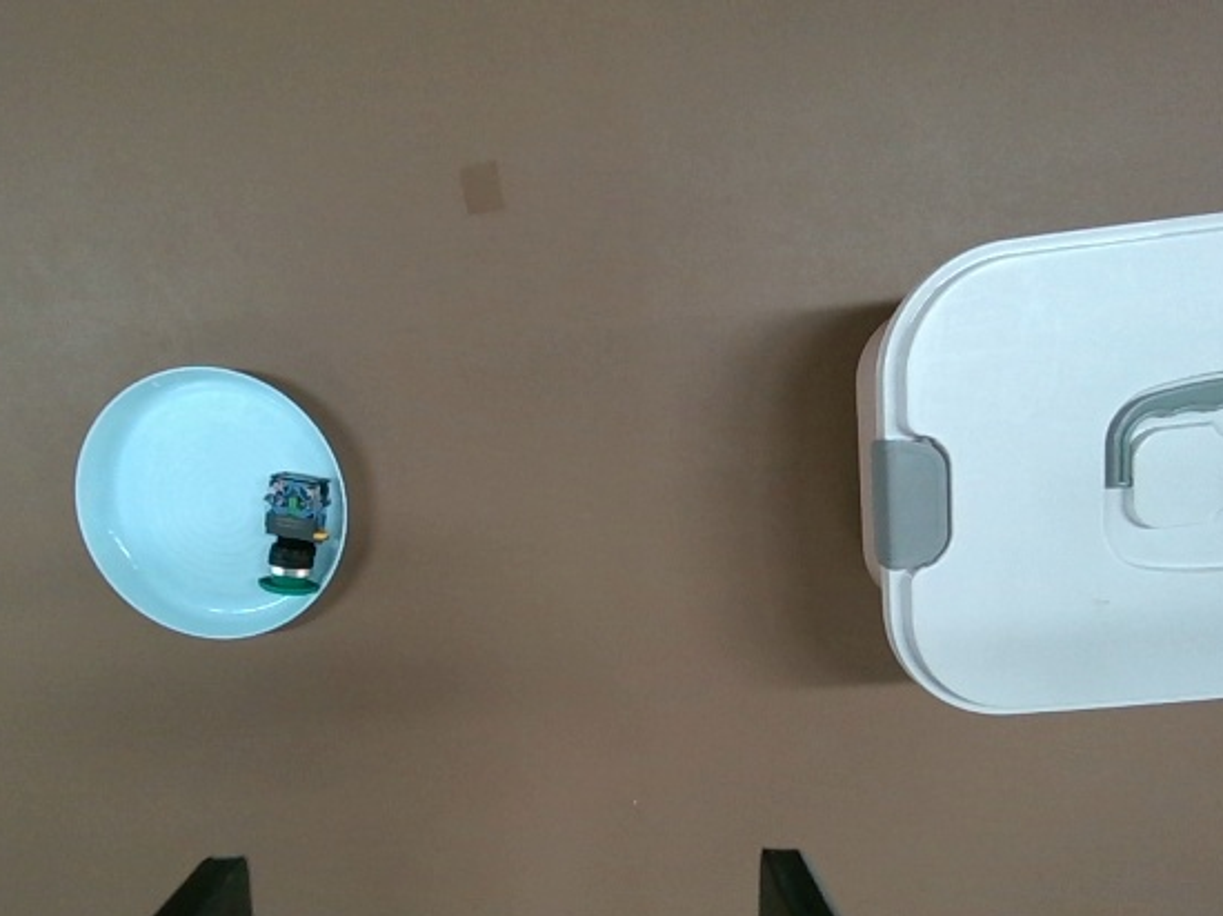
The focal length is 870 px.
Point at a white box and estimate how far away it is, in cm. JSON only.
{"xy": [1059, 401], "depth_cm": 40.7}
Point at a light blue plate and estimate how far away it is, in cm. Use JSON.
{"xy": [170, 492], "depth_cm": 59.2}
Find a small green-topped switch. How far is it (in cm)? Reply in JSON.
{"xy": [296, 532], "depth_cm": 56.4}
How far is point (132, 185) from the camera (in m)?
0.552
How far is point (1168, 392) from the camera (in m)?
0.406
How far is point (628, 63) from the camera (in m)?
0.524
